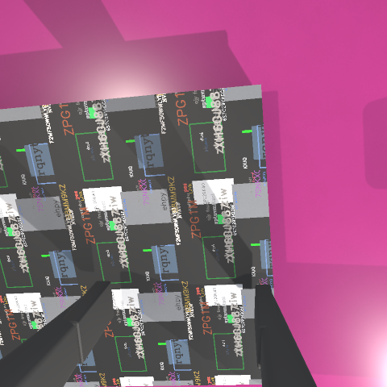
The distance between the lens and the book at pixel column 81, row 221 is 16.6 centimetres.
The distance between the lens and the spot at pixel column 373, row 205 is 14.9 centimetres.
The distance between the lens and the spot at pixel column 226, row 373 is 16.9 centimetres.
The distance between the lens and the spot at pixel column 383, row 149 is 14.2 centimetres.
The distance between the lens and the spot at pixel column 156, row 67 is 15.8 centimetres.
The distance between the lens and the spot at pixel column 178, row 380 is 17.6 centimetres.
